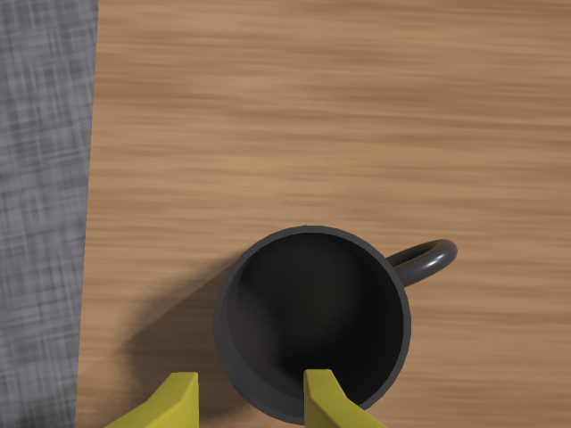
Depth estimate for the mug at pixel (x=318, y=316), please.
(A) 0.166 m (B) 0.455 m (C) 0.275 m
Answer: C
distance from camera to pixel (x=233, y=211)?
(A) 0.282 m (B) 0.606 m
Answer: A
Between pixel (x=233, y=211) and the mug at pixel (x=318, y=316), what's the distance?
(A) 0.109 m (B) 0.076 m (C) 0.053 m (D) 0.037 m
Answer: B
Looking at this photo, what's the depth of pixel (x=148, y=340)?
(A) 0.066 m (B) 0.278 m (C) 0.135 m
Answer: B
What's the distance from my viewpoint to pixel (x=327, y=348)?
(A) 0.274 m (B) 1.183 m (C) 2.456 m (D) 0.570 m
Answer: A
